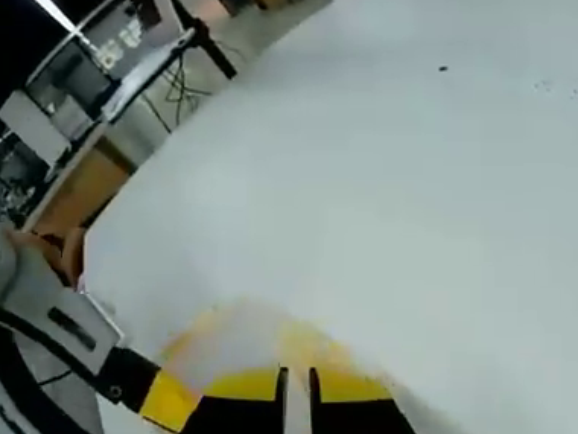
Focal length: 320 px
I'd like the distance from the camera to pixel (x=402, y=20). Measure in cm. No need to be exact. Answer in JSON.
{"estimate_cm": 47}
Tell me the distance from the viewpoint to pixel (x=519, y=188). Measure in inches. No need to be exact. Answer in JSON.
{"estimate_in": 8}
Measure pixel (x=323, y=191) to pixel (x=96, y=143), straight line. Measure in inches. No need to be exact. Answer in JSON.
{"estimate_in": 79}
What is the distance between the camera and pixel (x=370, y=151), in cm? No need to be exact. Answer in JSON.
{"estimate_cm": 31}
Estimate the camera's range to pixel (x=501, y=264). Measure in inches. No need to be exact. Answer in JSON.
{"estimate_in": 7}
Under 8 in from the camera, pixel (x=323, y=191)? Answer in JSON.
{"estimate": false}
